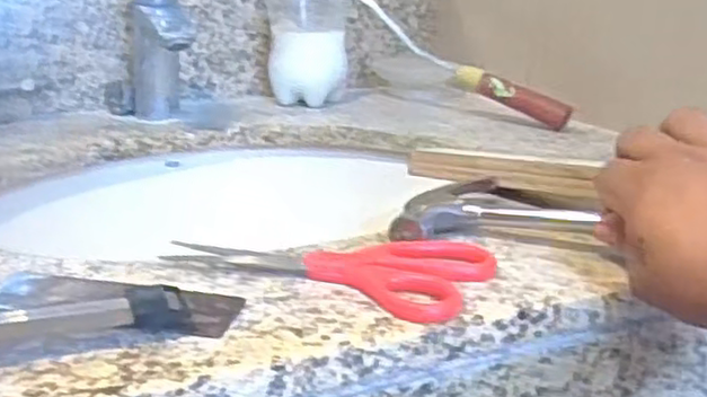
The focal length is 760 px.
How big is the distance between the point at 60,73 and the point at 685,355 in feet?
2.129

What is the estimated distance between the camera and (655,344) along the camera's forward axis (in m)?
0.439

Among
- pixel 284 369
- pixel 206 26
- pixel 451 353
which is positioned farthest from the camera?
pixel 206 26

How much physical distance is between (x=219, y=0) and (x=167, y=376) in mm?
624

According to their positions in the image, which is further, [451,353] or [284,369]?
[451,353]

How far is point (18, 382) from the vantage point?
30.4cm

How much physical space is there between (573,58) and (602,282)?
48.9cm

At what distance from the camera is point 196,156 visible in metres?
0.747

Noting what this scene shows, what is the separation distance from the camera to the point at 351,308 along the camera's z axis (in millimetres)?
378

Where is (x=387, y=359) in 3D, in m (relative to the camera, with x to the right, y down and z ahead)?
(0.015, 0.074, 0.354)

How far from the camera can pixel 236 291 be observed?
0.393 meters

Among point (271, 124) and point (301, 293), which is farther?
point (271, 124)

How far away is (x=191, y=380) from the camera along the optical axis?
0.313 m

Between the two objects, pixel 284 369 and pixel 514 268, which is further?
pixel 514 268

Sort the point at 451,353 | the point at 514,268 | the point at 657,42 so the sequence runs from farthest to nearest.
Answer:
the point at 657,42, the point at 514,268, the point at 451,353

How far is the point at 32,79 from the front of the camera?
0.761 metres

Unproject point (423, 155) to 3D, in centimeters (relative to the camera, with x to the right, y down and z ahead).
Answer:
(5.5, -3.5, 61.2)

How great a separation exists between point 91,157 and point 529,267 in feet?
1.406

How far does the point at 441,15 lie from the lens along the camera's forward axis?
3.232ft

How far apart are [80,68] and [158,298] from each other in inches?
20.99

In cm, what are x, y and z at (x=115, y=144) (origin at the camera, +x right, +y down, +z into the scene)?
(-22.6, -5.1, 70.4)

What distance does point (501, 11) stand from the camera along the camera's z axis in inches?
36.32

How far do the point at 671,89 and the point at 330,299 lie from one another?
1.586 ft
